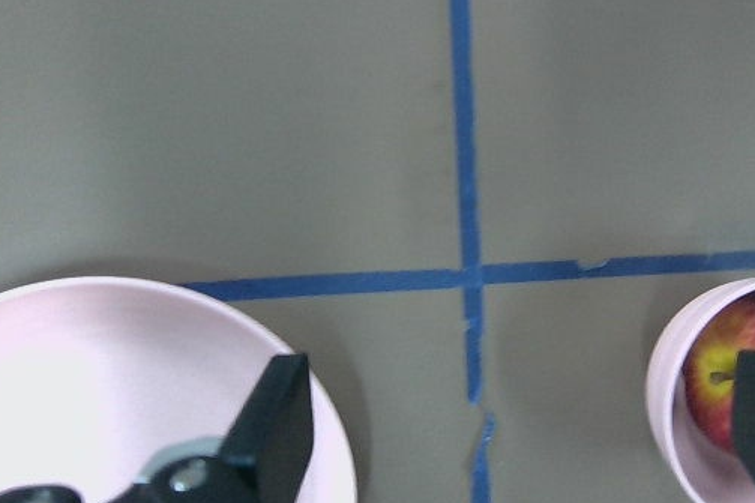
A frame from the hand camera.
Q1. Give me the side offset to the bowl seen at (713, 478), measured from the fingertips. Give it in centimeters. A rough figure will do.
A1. That's 10 centimeters right.

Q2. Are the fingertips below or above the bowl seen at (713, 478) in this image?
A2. In the image, the fingertips are above the bowl seen at (713, 478).

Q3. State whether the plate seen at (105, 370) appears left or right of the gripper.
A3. left

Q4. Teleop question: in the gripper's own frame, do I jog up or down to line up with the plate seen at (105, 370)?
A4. Move the gripper down.

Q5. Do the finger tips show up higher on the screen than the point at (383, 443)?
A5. Yes.

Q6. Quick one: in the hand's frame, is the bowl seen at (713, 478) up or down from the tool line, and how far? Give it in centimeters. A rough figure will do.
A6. The gripper should go 12 centimeters down.

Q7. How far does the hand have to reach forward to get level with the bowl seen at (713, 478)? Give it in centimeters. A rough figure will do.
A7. About 15 centimeters, forward only.

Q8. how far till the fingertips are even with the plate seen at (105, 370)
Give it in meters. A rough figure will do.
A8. Estimated 0.13 meters.

